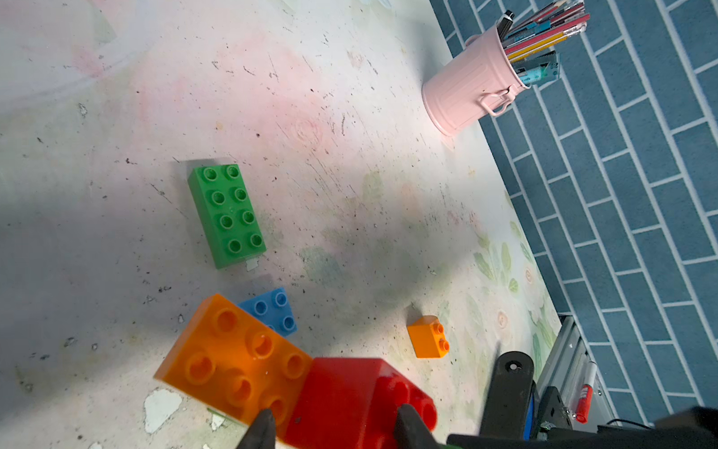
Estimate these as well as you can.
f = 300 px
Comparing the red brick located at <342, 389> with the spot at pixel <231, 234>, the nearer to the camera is the red brick located at <342, 389>.
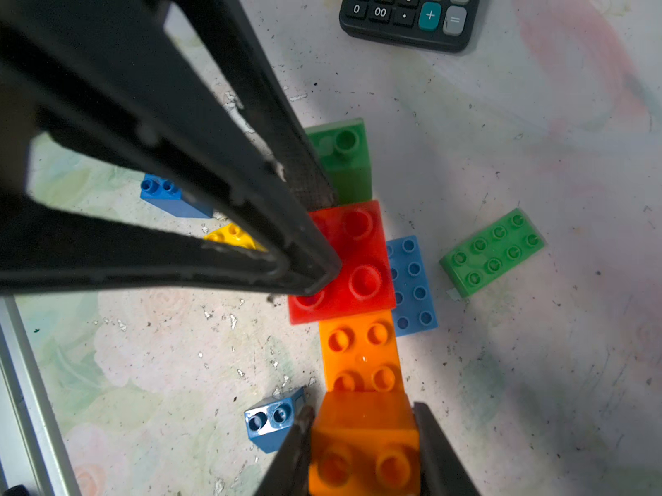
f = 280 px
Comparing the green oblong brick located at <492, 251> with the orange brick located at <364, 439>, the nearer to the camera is the orange brick.
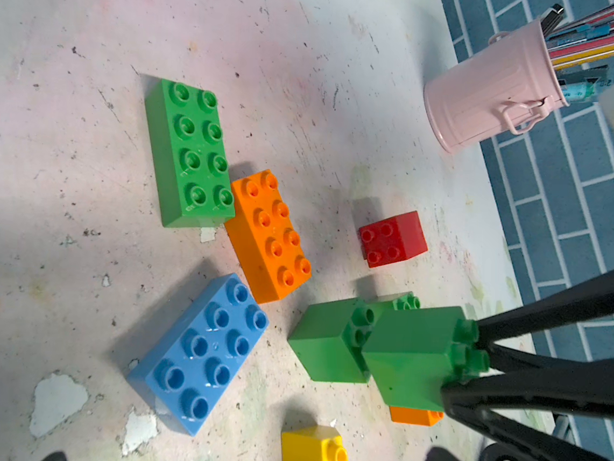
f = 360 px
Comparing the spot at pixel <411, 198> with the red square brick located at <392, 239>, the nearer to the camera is the red square brick located at <392, 239>.
